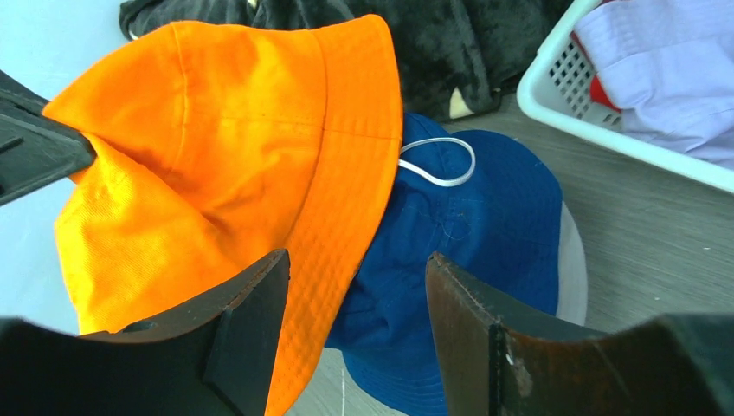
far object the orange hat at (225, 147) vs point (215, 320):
the orange hat at (225, 147)
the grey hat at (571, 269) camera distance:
263 millimetres
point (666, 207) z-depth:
343 millimetres
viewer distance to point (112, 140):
176 millimetres
